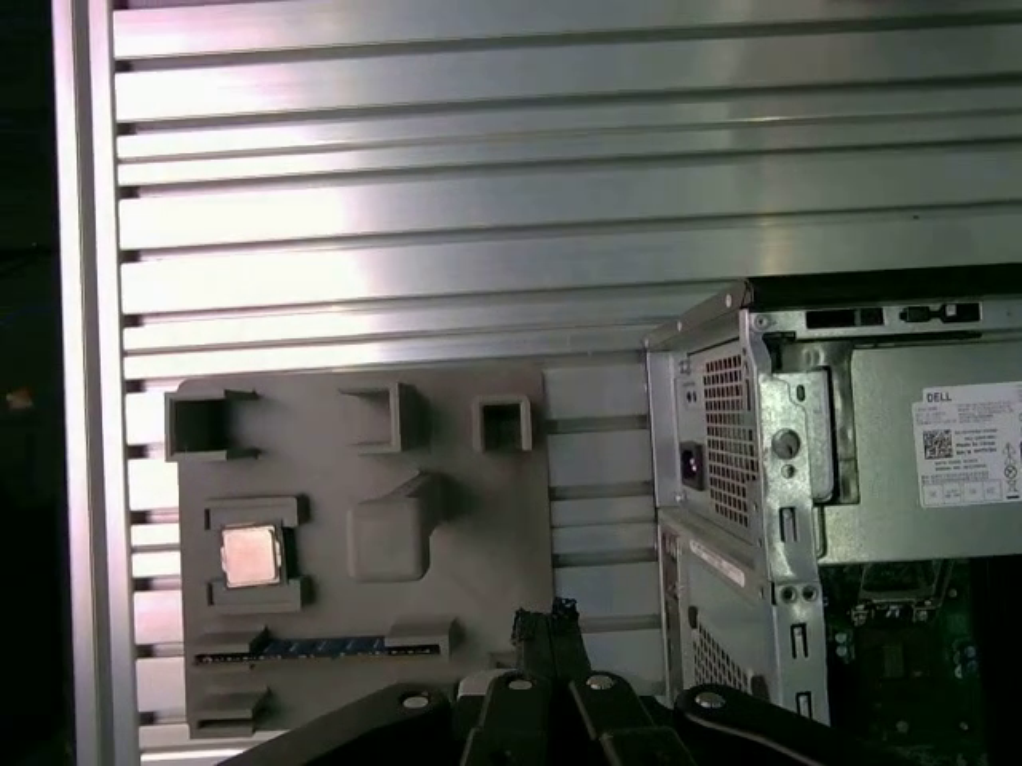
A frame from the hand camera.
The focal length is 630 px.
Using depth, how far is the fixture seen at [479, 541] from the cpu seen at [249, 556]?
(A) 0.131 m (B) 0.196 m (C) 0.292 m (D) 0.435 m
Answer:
(A)
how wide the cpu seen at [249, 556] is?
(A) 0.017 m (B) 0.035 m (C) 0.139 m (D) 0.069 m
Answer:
(B)
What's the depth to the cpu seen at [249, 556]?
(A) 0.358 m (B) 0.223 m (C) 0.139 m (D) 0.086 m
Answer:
(A)
